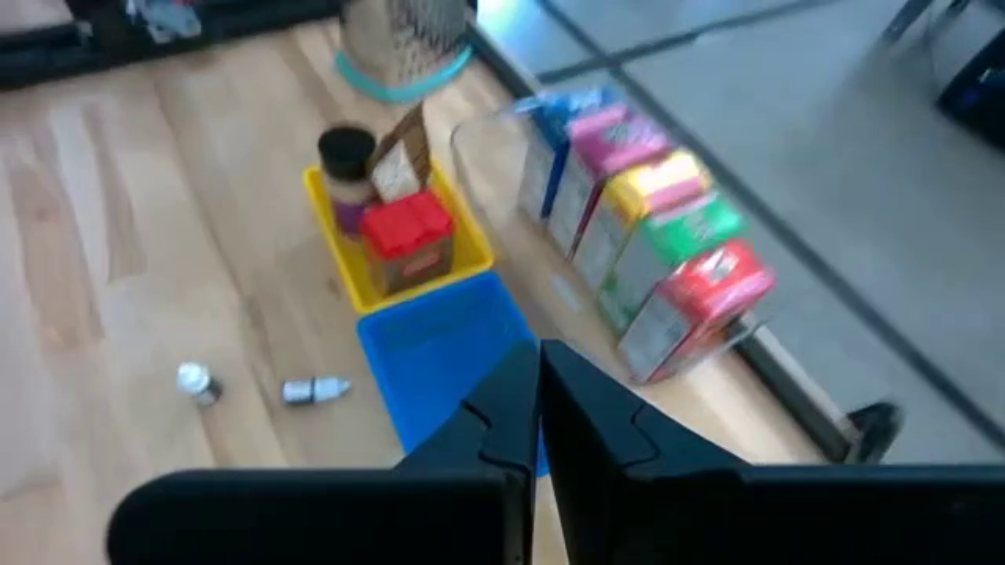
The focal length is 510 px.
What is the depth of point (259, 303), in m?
0.424
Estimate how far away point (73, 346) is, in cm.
38.8
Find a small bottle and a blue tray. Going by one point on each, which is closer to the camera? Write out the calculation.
Small bottle: at (347, 143), depth ≈ 37.7 cm
Blue tray: at (437, 339), depth ≈ 42.2 cm
Comparison: 37.7 < 42.2
Closer: small bottle
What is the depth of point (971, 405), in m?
1.449
